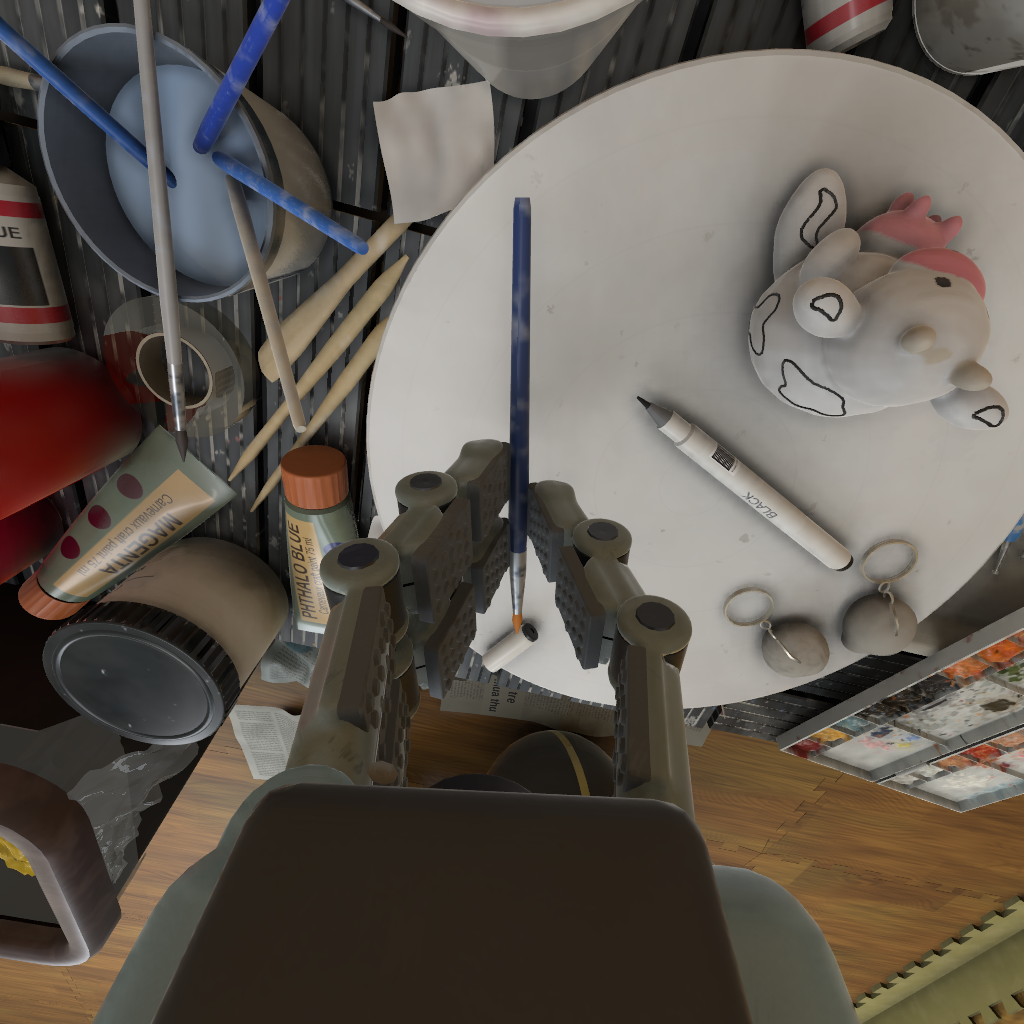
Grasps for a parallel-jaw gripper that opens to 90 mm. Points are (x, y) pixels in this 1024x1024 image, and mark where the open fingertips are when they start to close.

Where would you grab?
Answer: [[776, 433], [984, 175]]

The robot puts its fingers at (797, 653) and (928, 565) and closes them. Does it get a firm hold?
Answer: No

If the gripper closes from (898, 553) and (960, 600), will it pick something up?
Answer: No

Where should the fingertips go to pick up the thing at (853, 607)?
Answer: [[877, 667], [889, 546]]

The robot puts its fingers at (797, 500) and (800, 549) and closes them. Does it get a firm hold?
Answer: No

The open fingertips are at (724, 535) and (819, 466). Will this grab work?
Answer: Yes

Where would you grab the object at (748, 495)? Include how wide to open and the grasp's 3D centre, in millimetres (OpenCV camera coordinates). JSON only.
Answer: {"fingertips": [[717, 510], [778, 454]], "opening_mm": 34, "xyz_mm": [102, -12, 212]}

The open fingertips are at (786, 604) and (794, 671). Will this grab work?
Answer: Yes

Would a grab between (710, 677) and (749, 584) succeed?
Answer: No

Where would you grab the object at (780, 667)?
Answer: [[770, 687], [809, 585]]

